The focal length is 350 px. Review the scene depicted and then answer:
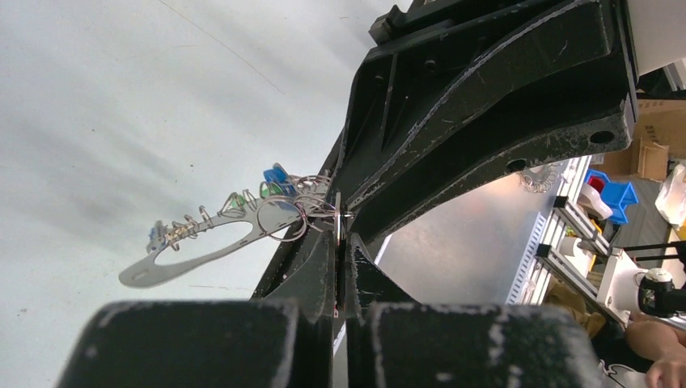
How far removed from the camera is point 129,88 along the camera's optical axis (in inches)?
14.19

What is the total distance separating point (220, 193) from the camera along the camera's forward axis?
0.413 metres

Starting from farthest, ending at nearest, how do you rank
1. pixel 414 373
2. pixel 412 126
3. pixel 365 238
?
pixel 365 238 > pixel 412 126 > pixel 414 373

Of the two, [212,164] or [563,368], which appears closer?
[563,368]

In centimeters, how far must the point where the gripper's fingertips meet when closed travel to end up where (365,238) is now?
2.1

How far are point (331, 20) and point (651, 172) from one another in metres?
2.384

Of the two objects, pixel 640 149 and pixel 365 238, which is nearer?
pixel 365 238

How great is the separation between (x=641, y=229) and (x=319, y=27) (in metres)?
3.828

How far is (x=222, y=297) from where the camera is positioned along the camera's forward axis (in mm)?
418

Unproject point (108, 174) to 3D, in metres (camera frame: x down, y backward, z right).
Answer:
(-0.021, -0.354, -0.243)

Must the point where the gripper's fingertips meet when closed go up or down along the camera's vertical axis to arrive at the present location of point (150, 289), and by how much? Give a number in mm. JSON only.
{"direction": "down", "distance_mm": 86}

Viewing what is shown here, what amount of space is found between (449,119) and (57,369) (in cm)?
43.0

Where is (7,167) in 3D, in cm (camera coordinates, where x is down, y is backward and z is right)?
(-2.4, -31.4, -30.8)

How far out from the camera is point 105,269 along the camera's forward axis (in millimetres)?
355

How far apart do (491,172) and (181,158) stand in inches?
13.50

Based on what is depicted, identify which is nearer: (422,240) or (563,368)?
(563,368)

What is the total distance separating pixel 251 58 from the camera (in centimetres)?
42.6

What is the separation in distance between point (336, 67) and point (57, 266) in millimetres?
395

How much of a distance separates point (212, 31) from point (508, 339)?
0.454 metres

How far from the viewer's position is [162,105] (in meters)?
0.377

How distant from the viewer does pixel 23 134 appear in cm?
31.9

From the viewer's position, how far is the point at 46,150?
327 mm

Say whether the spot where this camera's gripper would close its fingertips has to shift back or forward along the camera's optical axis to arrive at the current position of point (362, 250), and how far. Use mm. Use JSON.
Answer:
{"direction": "back", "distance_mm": 33}

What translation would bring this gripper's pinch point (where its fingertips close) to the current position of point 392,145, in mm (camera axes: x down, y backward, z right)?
(-40, 0, 22)

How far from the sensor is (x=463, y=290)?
25.30 inches

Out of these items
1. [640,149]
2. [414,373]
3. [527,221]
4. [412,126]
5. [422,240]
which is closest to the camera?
[414,373]

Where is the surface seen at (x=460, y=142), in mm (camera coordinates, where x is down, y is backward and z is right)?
(-23, -156, 52)
